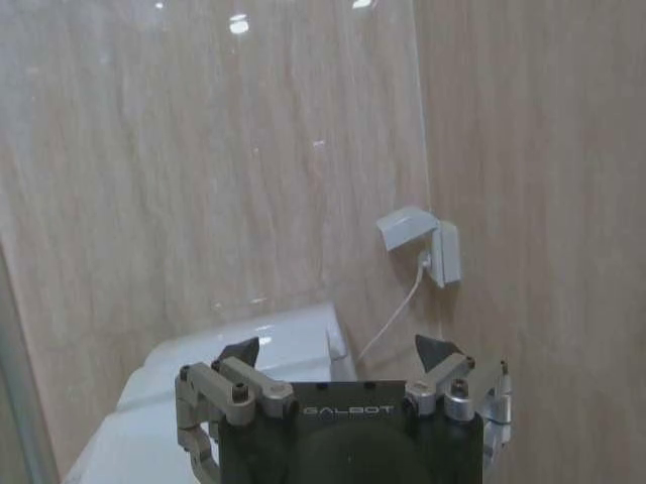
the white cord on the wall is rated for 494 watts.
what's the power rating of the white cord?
it's rated for 494 watts.
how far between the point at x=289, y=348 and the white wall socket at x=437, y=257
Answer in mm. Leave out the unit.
325
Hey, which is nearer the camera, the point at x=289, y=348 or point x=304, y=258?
point at x=289, y=348
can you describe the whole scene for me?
a dark gripper with two grey metal fingers reaches in from the bottom, facing glossy beige walls with a streaky pattern. a smooth white fixture sits at the lower left, and a small white box with a raised cover is mounted on the wall with a white cord running down from it. bright light reflections show near the top.
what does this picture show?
a robot gripper in front of shiny beige walls, with a white fixture and a small white wall box with a cord.
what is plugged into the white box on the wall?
a white cord is plugged into it, under the raised cover.
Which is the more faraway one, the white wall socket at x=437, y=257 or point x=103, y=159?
point x=103, y=159
